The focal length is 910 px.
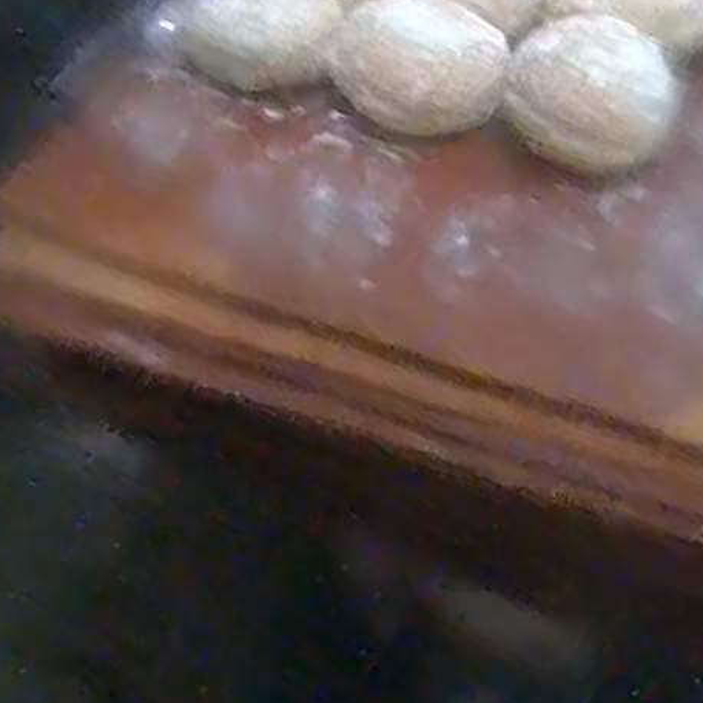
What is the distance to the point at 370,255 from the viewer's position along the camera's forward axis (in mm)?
409

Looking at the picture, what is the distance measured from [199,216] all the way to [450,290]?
120 millimetres

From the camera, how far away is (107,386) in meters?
0.359

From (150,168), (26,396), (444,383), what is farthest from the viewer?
(150,168)

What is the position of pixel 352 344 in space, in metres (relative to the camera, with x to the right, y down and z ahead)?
(0.000, -0.003, 0.387)

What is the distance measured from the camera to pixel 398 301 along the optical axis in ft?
1.303

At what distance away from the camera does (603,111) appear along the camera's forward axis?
0.421m

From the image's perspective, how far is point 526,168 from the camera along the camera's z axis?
1.466 feet

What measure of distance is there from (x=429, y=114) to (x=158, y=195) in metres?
0.139

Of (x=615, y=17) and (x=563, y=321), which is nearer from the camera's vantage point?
(x=563, y=321)

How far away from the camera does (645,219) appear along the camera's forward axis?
1.402 ft

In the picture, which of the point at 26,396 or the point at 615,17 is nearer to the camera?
the point at 26,396

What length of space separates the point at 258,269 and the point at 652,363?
17.2cm

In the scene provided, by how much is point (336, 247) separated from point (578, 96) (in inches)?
5.17

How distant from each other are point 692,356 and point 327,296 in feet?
0.505

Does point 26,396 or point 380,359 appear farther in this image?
point 380,359

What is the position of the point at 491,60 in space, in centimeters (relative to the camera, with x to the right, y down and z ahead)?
(6.9, -14.4, 45.9)

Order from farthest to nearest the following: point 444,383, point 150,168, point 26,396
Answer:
point 150,168 → point 444,383 → point 26,396

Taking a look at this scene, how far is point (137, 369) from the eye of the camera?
0.364m

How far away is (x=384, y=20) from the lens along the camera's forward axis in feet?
1.523

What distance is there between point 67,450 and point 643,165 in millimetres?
298

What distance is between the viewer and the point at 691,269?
0.406m

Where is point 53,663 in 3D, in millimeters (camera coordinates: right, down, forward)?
(-119, 125, 356)
